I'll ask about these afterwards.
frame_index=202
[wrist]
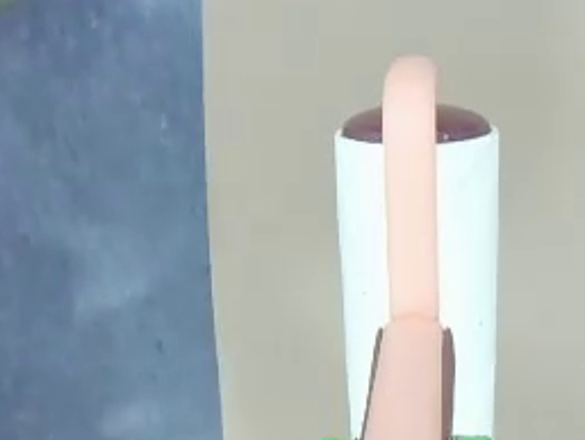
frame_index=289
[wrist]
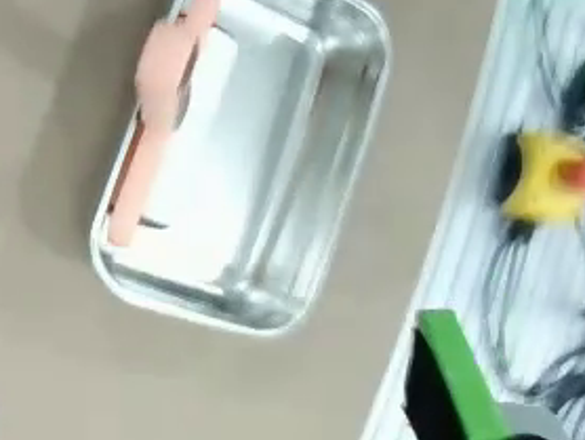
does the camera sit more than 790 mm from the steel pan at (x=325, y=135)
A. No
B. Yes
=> A
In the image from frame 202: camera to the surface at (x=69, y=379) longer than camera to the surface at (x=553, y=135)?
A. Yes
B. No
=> A
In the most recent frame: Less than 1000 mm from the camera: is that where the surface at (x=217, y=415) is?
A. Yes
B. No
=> A
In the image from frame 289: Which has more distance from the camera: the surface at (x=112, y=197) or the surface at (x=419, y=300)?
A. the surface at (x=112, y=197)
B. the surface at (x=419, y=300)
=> B
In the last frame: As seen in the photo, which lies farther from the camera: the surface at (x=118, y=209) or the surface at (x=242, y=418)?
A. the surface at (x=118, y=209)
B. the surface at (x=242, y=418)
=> B
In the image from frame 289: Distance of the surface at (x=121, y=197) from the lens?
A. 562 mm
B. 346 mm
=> B
